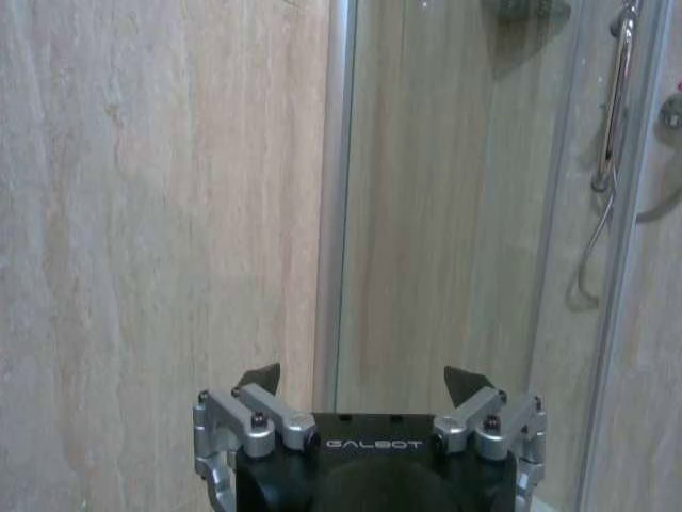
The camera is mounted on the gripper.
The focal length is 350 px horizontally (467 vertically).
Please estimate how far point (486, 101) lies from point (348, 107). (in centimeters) ~23.0 cm
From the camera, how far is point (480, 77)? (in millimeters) ~485 mm
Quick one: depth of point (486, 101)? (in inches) ~19.0 in
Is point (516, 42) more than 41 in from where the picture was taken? no
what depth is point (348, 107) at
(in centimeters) ~60.7 cm
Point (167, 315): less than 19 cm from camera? no
